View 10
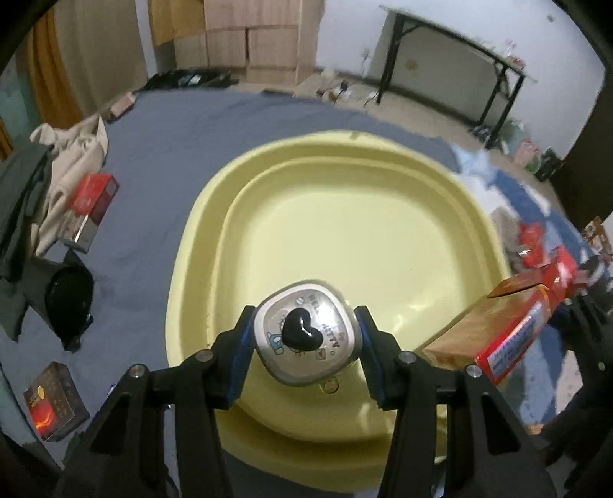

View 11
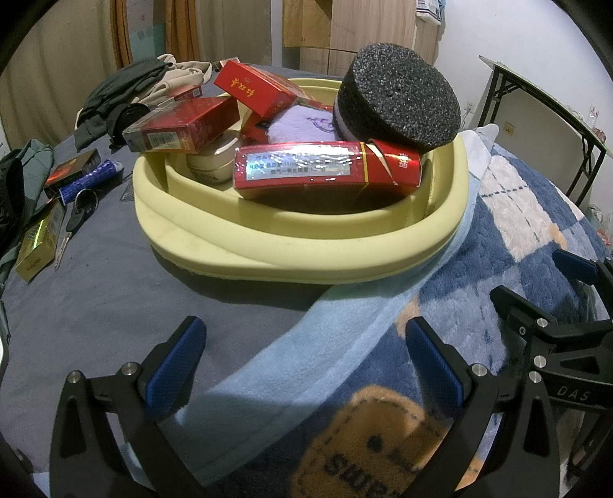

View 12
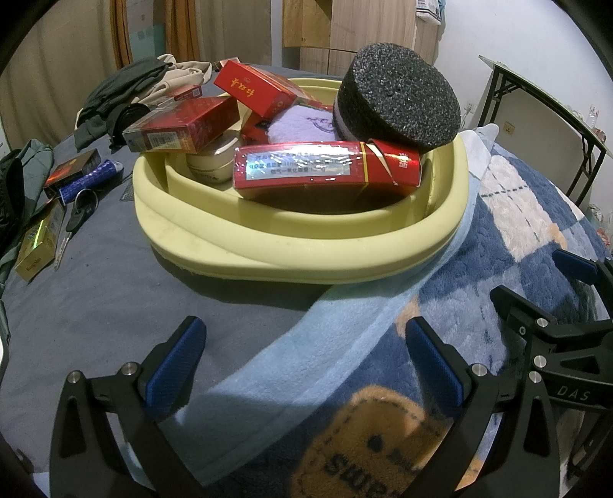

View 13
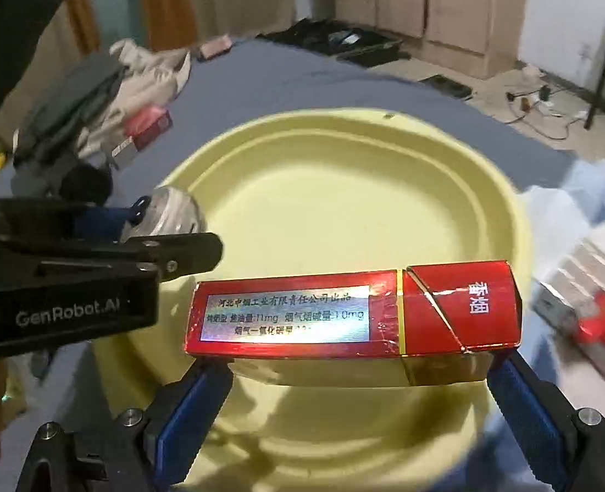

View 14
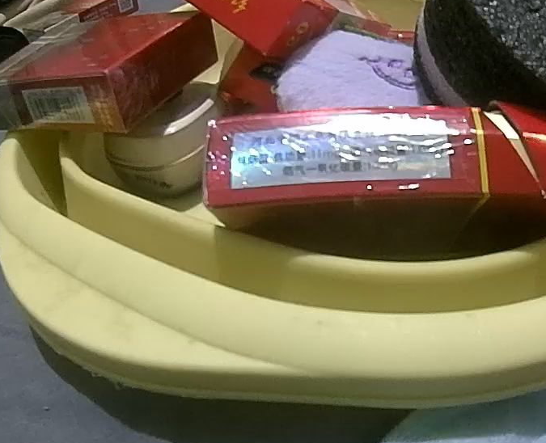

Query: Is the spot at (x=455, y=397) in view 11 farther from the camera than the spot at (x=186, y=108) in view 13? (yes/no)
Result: No.
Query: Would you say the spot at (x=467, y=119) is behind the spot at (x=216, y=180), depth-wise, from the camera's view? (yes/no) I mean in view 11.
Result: Yes.
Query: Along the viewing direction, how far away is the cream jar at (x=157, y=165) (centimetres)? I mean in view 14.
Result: 15.0
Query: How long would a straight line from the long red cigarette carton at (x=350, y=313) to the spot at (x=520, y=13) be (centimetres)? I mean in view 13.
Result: 199.4
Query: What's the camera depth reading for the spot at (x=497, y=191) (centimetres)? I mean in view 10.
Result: 22.4
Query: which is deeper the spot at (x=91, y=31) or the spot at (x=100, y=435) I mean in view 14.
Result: spot at (x=91, y=31)
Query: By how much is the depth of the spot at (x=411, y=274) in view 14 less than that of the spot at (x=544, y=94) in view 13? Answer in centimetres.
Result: 104.0
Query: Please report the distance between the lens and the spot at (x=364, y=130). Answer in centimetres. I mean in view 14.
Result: 10.1
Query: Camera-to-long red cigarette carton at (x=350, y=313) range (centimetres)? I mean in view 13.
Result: 8.9
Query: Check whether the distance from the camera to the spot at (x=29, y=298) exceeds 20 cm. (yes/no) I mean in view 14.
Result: No.
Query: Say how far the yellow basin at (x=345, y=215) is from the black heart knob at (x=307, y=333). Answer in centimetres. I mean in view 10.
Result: 13.0
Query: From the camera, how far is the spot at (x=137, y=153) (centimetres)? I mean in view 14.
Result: 14.7
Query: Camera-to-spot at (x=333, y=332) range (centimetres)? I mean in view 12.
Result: 9.4
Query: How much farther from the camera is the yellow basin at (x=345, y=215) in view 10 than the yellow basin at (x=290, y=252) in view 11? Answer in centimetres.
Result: 11.0
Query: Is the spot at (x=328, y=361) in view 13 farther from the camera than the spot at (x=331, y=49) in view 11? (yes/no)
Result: No.
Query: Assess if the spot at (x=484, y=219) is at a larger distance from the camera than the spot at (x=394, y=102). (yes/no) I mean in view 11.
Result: Yes.
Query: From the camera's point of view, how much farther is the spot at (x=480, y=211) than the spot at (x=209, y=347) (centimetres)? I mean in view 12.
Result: 5.8
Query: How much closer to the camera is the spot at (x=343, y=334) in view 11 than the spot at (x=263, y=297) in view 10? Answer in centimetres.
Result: 6.8
